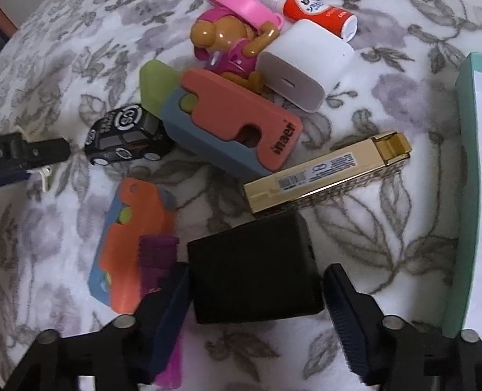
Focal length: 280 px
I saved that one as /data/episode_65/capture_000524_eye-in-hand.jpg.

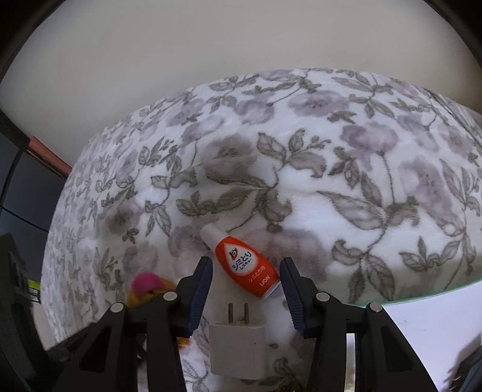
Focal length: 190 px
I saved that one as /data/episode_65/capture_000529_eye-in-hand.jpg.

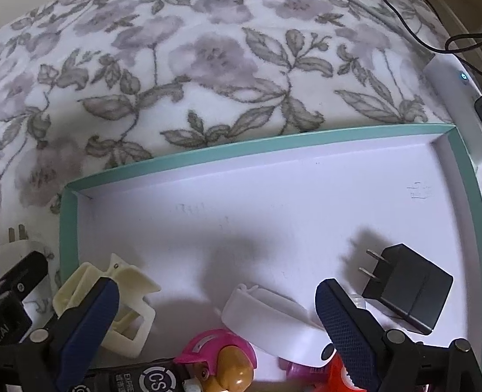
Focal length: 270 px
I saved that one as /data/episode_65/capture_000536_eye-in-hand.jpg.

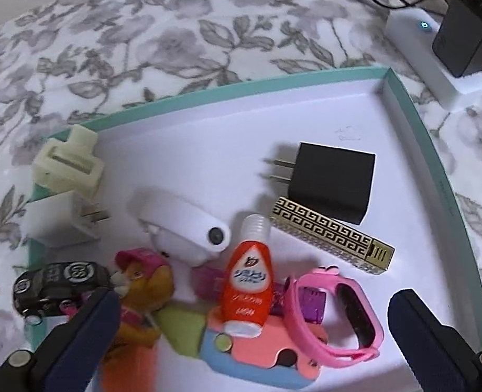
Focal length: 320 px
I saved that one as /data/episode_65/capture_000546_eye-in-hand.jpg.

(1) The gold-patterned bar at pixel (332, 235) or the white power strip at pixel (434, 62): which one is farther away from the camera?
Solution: The white power strip.
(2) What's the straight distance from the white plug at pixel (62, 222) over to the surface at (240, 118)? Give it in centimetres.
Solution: 15.4 cm.
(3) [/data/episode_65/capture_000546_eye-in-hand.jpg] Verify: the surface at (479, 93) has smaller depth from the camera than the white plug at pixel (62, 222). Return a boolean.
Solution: False
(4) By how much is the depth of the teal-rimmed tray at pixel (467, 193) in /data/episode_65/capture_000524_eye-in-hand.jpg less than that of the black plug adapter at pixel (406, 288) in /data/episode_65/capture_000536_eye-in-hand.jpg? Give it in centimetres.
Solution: 2.8 cm.
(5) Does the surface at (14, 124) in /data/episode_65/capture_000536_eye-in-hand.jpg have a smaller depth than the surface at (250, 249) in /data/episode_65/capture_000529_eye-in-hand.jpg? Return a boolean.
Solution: False
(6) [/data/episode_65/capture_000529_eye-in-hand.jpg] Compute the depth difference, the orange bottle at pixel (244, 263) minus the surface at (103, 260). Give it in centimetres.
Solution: -8.1 cm.
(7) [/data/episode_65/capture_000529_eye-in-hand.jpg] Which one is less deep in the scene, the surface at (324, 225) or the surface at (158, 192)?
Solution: The surface at (324, 225).
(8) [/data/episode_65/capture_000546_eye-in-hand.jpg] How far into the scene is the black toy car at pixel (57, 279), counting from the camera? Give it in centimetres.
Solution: 17.0 cm.
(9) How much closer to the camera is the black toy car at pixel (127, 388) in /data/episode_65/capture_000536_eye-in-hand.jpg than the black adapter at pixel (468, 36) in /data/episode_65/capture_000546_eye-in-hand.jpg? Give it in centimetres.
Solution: 8.4 cm.
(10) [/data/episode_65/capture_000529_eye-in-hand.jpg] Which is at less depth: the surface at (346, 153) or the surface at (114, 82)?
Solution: The surface at (346, 153).
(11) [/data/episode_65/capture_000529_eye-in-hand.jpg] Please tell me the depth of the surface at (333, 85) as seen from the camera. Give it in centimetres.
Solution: 19.1 cm.
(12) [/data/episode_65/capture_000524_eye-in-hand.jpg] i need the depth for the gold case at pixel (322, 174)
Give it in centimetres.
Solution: 11.8 cm.
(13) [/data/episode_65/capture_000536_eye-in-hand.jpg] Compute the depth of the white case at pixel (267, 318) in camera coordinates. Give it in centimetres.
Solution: 10.9 cm.
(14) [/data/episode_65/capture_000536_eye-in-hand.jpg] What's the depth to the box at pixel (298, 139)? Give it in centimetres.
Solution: 15.5 cm.
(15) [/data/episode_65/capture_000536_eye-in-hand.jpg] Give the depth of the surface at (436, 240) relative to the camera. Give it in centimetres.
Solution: 16.6 cm.
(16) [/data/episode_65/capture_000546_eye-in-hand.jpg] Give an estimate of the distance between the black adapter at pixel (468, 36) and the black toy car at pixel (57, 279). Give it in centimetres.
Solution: 33.8 cm.
